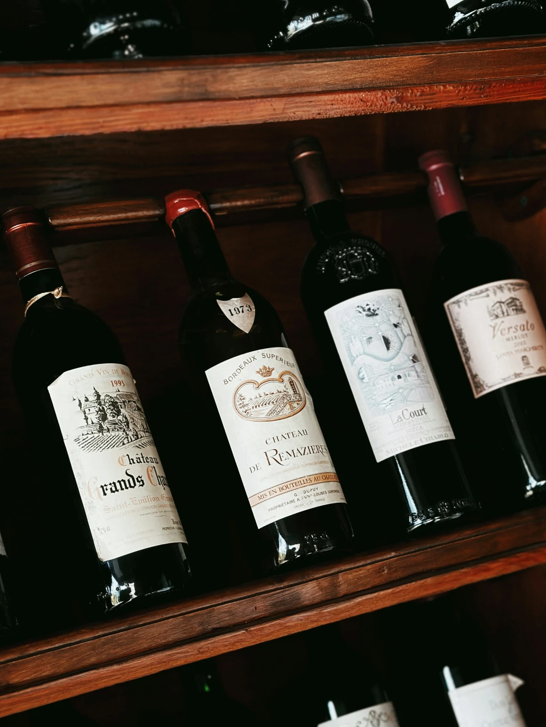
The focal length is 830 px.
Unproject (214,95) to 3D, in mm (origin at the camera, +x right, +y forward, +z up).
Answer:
(-49, 707, 228)

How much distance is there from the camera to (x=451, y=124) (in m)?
1.19

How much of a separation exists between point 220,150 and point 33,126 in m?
0.48

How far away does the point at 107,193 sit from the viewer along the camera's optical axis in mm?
1080

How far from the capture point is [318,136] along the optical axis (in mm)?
1184

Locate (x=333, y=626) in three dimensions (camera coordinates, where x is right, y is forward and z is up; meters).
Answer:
(0.08, 1.05, -0.33)

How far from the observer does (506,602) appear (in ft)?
3.91

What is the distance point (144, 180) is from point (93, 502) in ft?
1.63

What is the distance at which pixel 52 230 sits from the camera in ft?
2.97

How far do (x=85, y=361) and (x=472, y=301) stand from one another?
0.43 m

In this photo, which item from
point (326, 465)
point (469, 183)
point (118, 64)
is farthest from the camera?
point (469, 183)

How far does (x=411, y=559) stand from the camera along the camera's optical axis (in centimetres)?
79

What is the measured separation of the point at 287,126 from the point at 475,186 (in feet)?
0.87

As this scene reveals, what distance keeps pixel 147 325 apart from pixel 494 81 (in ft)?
1.77

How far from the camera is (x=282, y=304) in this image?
3.86ft

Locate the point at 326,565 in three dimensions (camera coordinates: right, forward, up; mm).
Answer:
(51, 780, -190)

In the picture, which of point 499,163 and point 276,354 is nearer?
point 276,354

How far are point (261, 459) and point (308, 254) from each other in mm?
311

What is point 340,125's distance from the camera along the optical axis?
1192 mm

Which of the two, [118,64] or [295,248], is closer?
[118,64]

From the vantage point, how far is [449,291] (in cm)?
102

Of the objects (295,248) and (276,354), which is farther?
(295,248)

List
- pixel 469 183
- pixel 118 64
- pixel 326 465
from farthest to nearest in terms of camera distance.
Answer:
1. pixel 469 183
2. pixel 326 465
3. pixel 118 64
